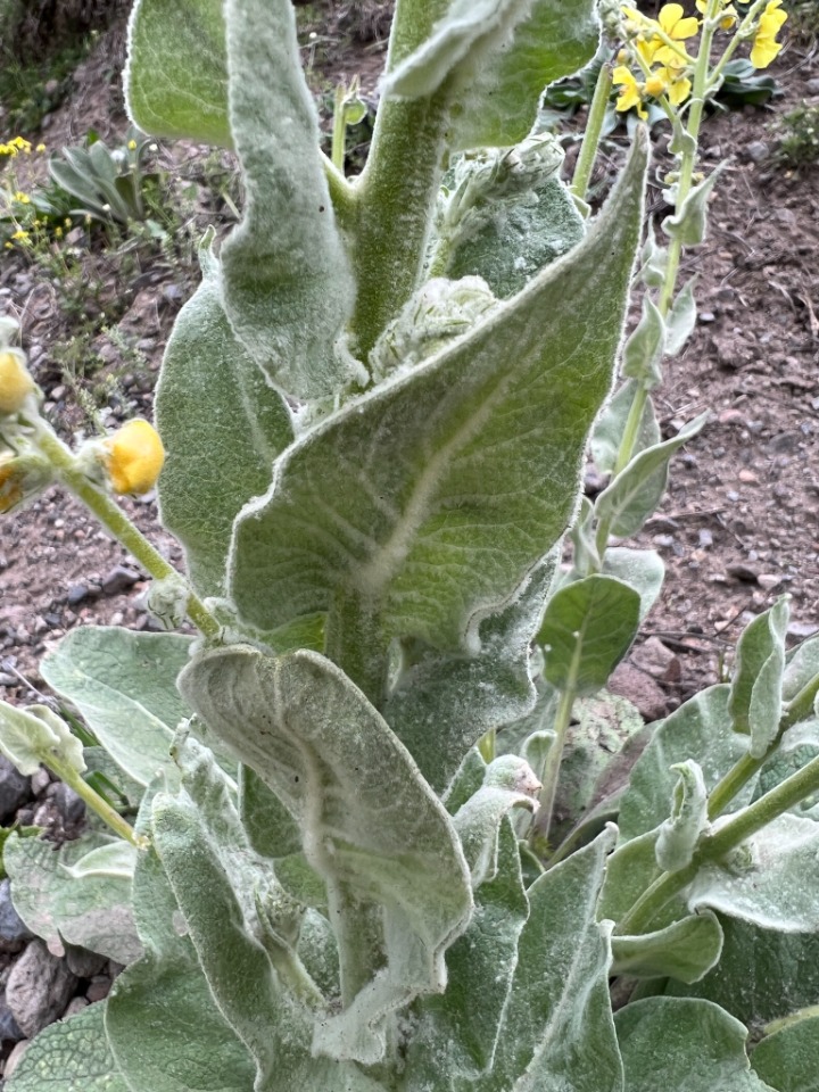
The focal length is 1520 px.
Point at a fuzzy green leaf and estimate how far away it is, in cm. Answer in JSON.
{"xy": [449, 460], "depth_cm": 39.0}
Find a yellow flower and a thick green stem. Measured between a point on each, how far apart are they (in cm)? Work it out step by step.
Yellow flower: at (134, 457), depth ≈ 38.5 cm
Thick green stem: at (397, 208), depth ≈ 40.0 cm
Gap across the image ≈ 9.4 cm
Depth gap = 40.0 − 38.5 = 1.5 cm
Straight-line distance = √(gap across the image² + depth gap²) = √(9.4² + 1.5²) = 9.5 cm
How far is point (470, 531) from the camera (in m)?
0.410
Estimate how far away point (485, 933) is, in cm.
53.7
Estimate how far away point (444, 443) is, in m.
0.385
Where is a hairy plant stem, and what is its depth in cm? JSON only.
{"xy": [117, 522], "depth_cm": 40.1}
